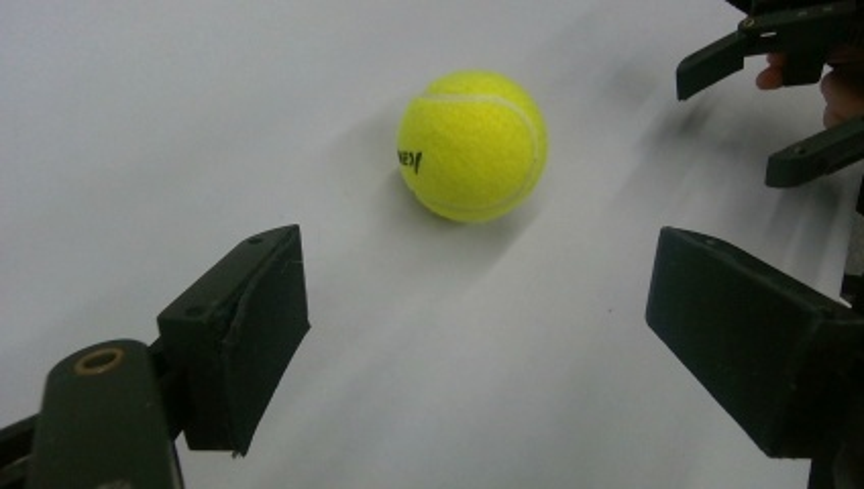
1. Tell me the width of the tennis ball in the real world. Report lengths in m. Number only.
0.061
